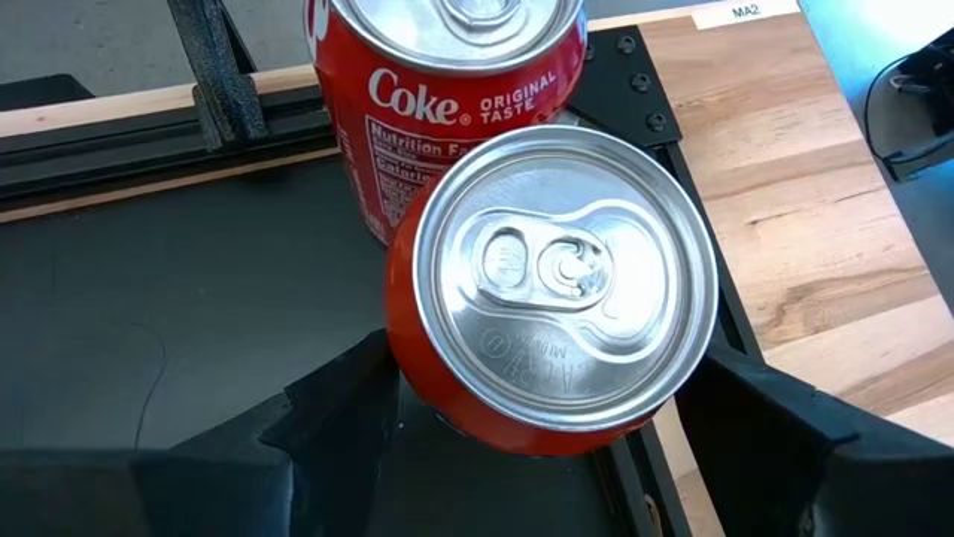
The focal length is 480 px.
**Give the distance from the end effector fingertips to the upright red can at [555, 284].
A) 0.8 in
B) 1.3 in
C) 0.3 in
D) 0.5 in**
B) 1.3 in

